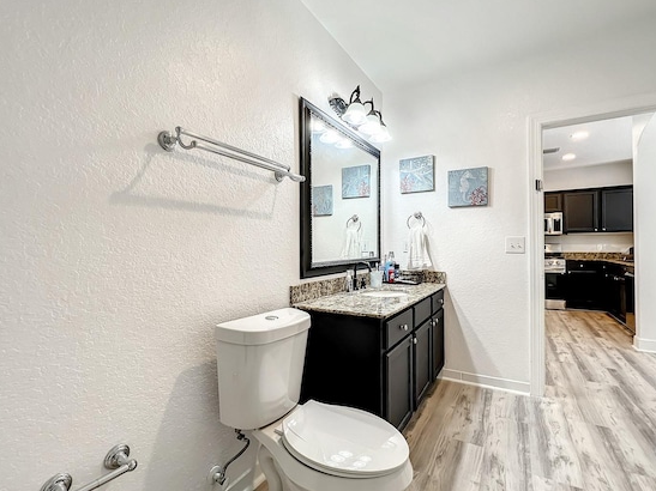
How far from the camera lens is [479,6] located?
5.74ft

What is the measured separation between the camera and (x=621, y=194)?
4.78 meters

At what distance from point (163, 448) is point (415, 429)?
135cm

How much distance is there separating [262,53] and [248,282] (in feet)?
3.50

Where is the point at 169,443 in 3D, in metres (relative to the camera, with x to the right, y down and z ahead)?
(-0.53, 0.67, 1.10)

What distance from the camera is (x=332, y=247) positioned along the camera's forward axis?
201 centimetres

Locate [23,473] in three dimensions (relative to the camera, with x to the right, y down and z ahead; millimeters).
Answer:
(-723, 543, 788)

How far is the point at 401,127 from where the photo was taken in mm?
2643

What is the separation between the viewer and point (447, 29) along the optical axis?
6.35ft

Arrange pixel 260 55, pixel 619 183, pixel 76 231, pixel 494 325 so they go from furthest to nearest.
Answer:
1. pixel 619 183
2. pixel 494 325
3. pixel 260 55
4. pixel 76 231

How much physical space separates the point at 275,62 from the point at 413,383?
1.87 meters

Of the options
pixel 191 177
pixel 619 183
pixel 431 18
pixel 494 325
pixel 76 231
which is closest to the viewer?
pixel 76 231

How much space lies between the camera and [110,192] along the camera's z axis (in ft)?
3.11

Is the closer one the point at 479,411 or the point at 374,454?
the point at 374,454

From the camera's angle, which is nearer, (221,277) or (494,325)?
(221,277)

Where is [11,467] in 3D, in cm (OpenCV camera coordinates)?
(-73, 52, 77)

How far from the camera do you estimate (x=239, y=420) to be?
3.76ft

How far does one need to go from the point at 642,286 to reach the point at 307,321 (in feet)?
11.8

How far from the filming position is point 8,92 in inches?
30.0

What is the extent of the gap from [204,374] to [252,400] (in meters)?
0.23

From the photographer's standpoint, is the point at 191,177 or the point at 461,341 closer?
the point at 191,177

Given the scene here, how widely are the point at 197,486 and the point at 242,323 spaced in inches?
24.2

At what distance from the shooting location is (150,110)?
3.44ft
